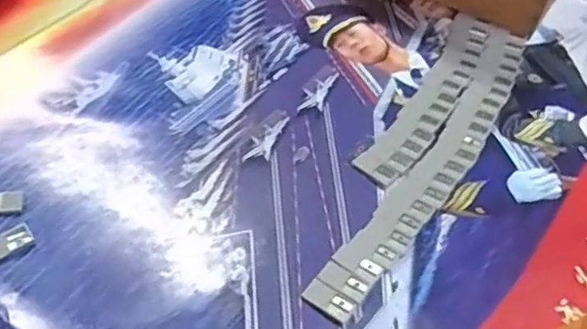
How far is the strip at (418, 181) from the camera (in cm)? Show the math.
Edge pixels: (522, 43), (326, 314)
True span ≈ 21.6 cm
Apparent span = √((522 − 326)² + (314 − 43)²) = 334 px
Focal length ≈ 600 px
Depth = focal length × true span / apparent span = 600 × 21.6 / 334 = 38.8 cm
